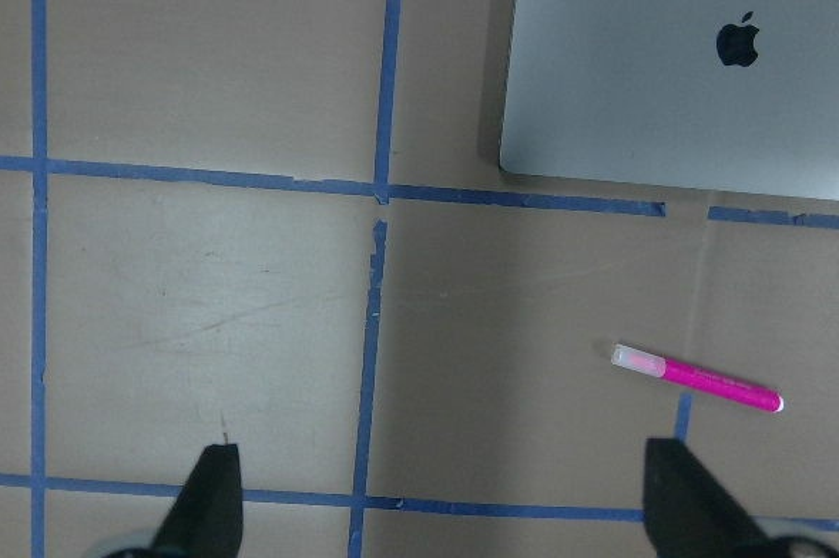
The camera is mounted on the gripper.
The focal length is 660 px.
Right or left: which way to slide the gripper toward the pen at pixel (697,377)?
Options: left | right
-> right
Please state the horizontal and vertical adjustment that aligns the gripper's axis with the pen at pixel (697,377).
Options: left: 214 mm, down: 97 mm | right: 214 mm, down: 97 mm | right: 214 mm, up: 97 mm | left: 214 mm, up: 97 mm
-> right: 214 mm, down: 97 mm
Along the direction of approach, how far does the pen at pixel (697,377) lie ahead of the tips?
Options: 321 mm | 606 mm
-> 321 mm
